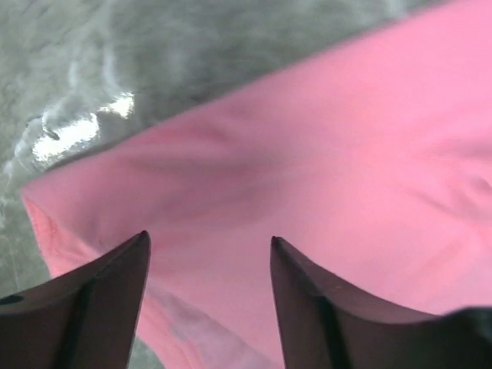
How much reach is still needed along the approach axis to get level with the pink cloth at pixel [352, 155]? about 5.7 cm
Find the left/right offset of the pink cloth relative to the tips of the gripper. 7.8 cm to the right
